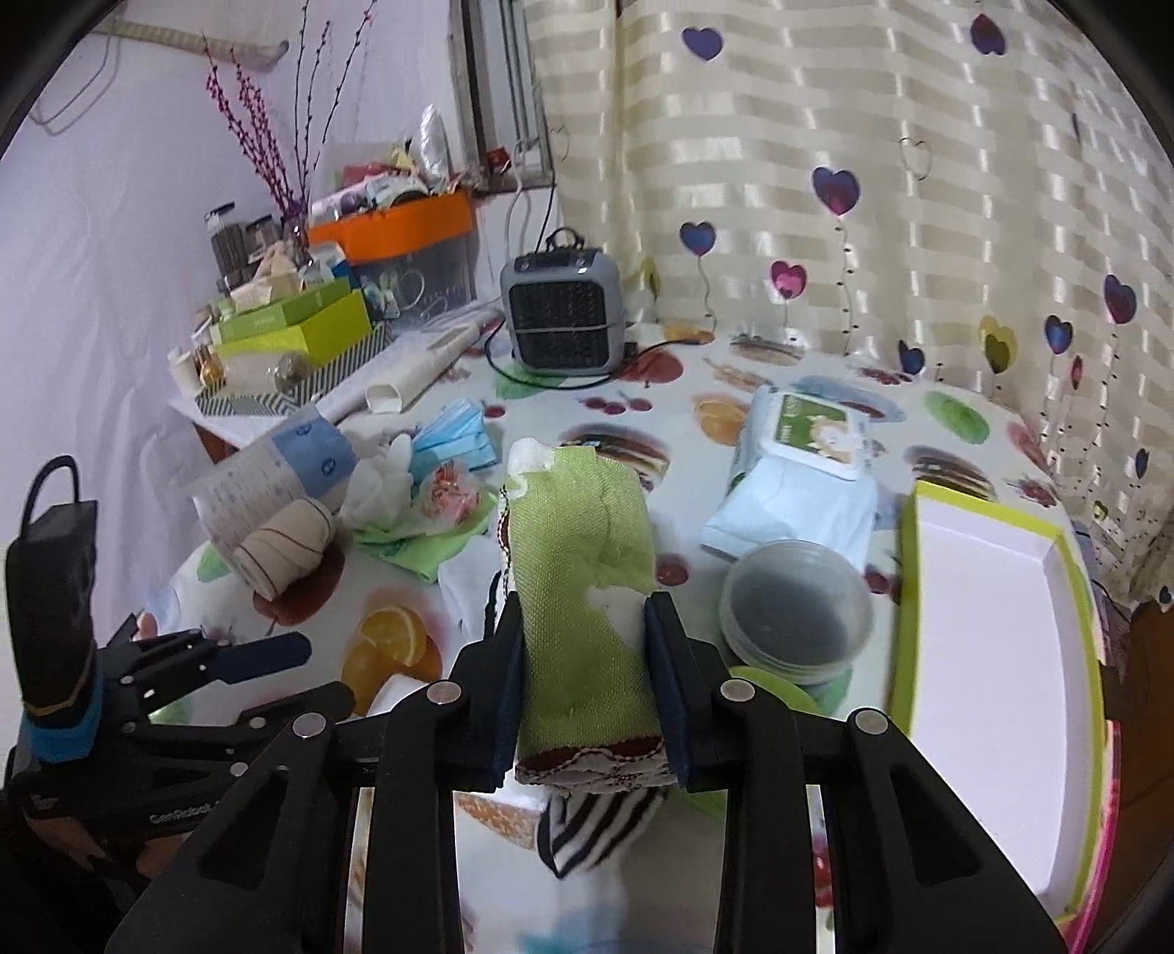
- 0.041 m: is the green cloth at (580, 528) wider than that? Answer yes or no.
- no
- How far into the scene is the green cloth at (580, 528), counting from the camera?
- 12.4 cm
